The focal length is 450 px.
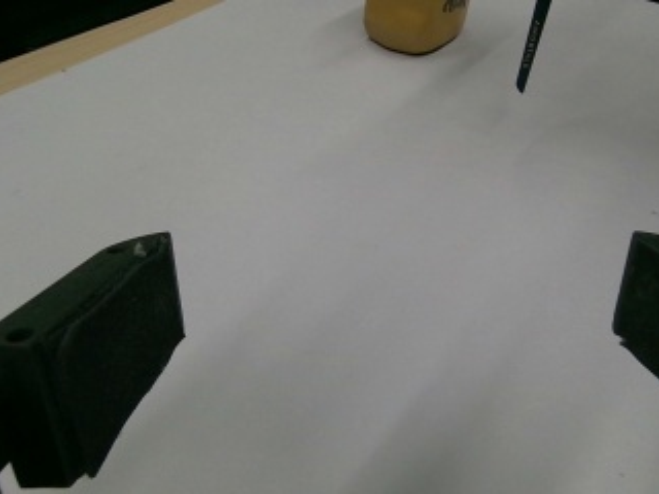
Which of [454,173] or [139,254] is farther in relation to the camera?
[454,173]

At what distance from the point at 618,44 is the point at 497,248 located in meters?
0.250

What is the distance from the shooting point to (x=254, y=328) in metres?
0.188

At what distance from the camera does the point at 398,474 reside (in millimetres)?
147

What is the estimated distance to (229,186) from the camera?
0.811ft

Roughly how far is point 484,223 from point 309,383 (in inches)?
4.57

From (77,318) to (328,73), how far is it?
0.949 ft

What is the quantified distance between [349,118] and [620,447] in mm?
222

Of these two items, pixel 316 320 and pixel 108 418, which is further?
pixel 316 320

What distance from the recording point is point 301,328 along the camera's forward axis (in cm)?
18.6

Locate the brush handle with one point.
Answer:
(530,46)

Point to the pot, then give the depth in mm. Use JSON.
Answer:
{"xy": [414, 23], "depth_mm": 310}

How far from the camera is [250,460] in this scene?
154mm

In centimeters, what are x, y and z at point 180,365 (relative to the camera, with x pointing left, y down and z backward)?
(5.8, 4.6, -17.9)

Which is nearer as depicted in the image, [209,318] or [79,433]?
[79,433]

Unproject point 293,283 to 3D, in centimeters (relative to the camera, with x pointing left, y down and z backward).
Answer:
(1.6, 1.6, -20.2)

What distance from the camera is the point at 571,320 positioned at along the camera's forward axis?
0.179 meters

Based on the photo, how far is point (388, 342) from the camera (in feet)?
0.588

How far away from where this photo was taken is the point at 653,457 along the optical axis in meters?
0.143
